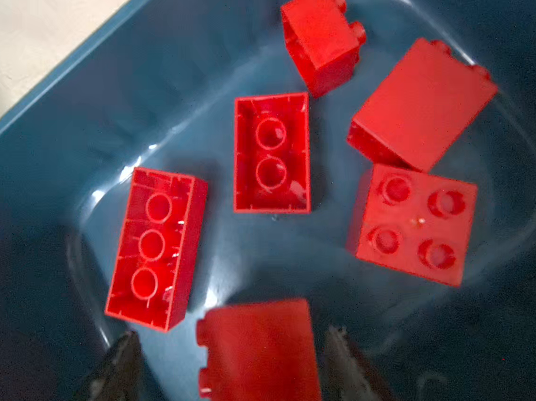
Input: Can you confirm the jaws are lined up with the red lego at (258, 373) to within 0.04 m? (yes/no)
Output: Yes
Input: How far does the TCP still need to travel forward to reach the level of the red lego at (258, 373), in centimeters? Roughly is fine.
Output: I'd say 1 cm.
